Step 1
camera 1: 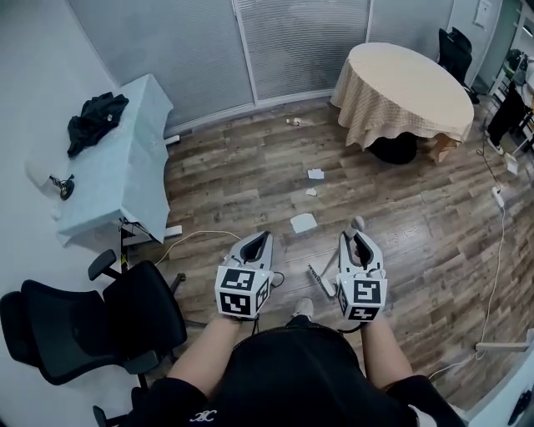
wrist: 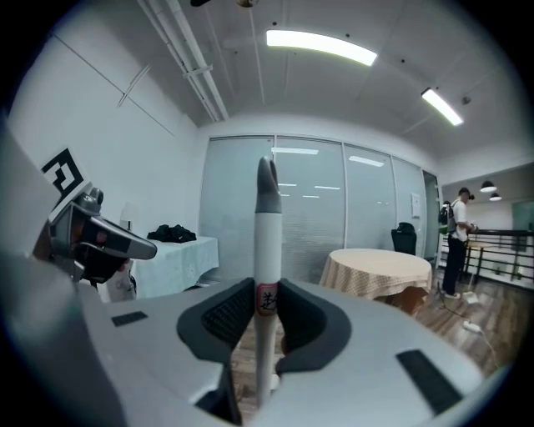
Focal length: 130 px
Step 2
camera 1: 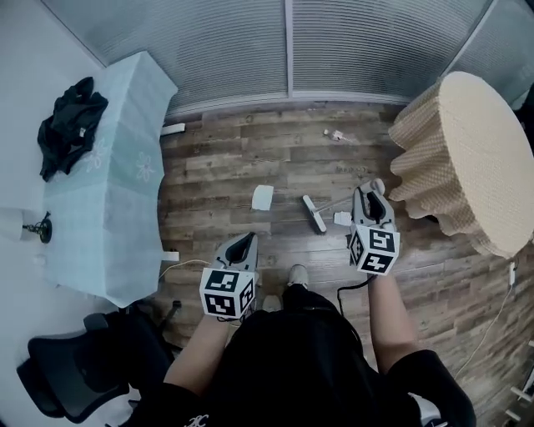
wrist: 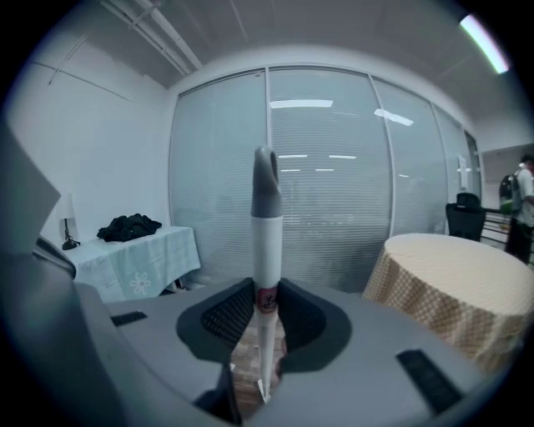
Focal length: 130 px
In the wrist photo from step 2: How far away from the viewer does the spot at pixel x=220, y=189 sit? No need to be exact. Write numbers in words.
one hundred five centimetres

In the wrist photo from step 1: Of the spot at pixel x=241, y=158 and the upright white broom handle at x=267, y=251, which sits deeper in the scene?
the spot at pixel x=241, y=158

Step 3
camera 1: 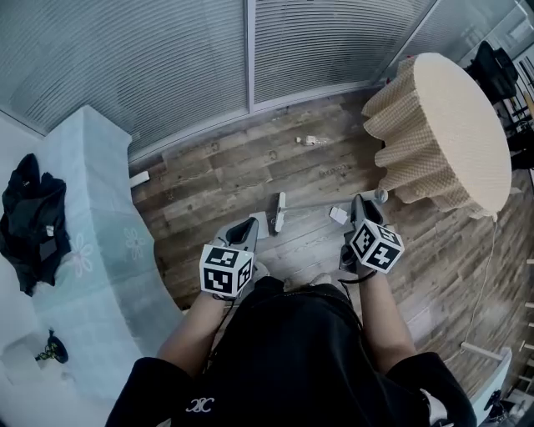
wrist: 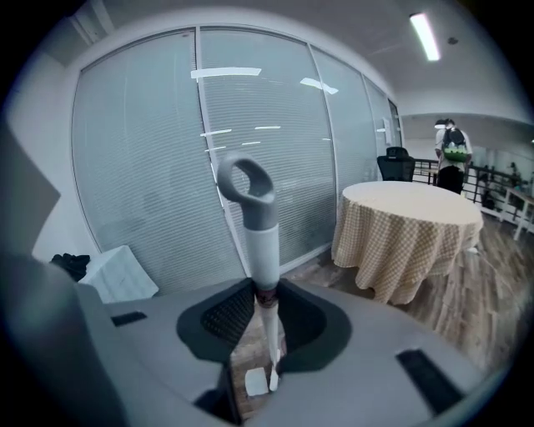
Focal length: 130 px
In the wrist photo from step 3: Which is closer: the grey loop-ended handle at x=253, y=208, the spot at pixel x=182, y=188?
the grey loop-ended handle at x=253, y=208

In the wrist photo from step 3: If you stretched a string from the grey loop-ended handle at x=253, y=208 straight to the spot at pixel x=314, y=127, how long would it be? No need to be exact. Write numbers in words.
one hundred twenty-two centimetres

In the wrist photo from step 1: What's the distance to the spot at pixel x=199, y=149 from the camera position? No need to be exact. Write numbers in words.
one hundred seventy-seven centimetres

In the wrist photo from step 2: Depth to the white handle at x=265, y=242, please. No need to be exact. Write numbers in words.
nine centimetres

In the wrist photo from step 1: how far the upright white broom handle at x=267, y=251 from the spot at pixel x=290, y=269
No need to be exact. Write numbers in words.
one hundred seventy-seven centimetres

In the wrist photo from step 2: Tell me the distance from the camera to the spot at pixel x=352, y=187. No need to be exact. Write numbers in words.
eighty-nine centimetres

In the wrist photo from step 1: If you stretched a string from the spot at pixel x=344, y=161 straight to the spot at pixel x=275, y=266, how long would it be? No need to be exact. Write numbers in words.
two hundred seventeen centimetres

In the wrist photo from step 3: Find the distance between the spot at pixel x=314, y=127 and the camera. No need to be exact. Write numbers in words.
ninety-three centimetres

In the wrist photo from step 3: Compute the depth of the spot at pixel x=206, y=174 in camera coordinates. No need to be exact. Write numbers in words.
seventy-four centimetres

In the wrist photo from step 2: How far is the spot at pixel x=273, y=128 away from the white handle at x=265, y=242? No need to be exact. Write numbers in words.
one hundred eleven centimetres

